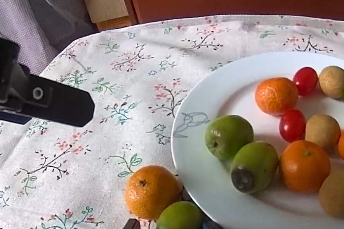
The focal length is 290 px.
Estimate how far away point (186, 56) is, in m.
0.302
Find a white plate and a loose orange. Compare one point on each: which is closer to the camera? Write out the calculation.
White plate: at (289, 227), depth ≈ 14.8 cm
Loose orange: at (152, 192), depth ≈ 16.9 cm
Comparison: 14.8 < 16.9
Closer to the camera: white plate
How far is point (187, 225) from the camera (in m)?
0.153
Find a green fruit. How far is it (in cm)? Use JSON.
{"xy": [179, 224], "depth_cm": 15.3}
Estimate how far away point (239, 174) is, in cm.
16.2
